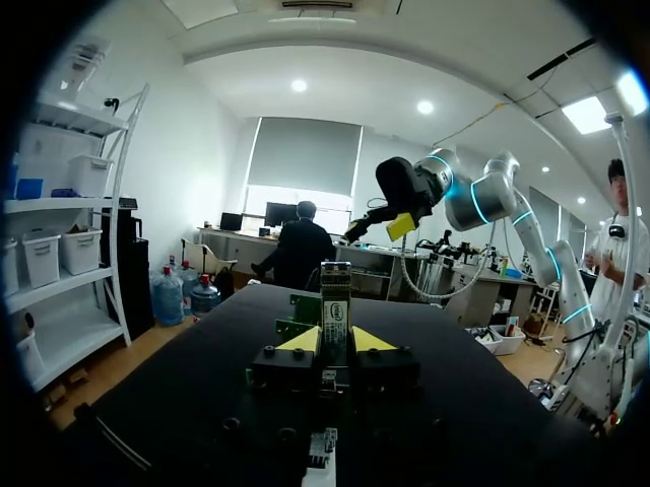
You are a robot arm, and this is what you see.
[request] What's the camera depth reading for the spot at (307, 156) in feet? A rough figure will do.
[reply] Approximately 10 ft.
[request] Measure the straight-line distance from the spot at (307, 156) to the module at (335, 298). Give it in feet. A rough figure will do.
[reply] Approximately 10 ft.
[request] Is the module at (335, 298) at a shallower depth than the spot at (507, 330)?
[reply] Yes.
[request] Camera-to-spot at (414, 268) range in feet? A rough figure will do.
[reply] Approximately 9 ft.
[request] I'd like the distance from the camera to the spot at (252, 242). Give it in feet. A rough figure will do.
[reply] Approximately 10 ft.
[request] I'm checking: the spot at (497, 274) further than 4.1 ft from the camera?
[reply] Yes.
